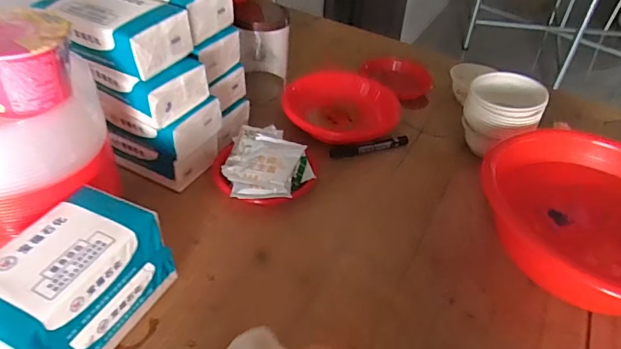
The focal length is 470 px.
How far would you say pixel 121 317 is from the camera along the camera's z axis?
18.33 inches

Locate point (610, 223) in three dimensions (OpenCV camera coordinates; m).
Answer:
(0.401, 0.066, 0.609)

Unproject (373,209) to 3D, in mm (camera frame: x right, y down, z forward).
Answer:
(86, 48, 636)

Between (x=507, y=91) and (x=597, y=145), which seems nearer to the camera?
(x=597, y=145)

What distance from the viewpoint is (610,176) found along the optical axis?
2.128 feet

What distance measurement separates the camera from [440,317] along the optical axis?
20.18 inches

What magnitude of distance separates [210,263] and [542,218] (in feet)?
1.434

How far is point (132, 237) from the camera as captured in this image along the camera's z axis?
1.459 ft

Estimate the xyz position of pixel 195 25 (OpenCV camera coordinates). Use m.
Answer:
(-0.141, -0.184, 0.594)

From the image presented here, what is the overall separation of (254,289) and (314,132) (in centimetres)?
30.7

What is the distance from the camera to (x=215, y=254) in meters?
0.577

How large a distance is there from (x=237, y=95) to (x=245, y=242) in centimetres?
24.3

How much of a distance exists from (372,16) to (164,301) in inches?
92.60

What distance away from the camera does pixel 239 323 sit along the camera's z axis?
511 millimetres

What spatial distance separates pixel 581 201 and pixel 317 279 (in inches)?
15.34

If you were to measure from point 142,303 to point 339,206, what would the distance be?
0.890ft

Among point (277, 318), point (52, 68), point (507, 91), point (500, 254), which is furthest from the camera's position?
point (507, 91)

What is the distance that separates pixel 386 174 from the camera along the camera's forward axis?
27.54 inches

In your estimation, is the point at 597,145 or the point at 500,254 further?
the point at 597,145

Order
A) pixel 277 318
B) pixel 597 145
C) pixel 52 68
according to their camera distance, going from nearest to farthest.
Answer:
pixel 52 68, pixel 277 318, pixel 597 145

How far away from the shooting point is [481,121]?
72.7 centimetres

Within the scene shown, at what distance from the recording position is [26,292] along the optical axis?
0.390 meters

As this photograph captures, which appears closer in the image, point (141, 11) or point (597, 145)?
point (141, 11)
